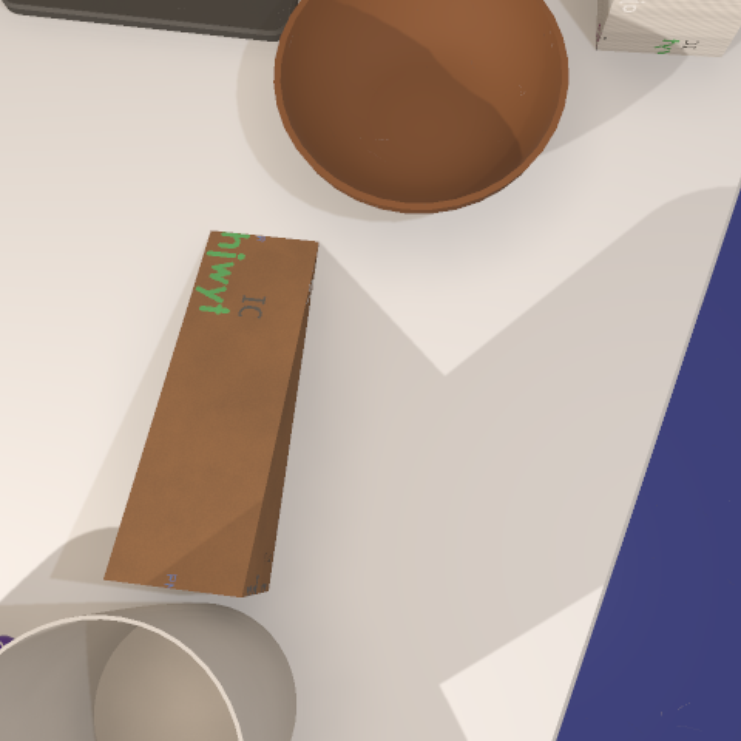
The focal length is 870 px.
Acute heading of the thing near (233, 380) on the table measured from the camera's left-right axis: 83°
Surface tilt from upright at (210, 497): 69°
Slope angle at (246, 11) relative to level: 0°
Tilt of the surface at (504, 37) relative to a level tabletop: 50°
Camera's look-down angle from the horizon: 78°
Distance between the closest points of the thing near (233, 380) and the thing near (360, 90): 3.0 centimeters
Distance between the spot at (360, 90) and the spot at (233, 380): 15.7 centimeters
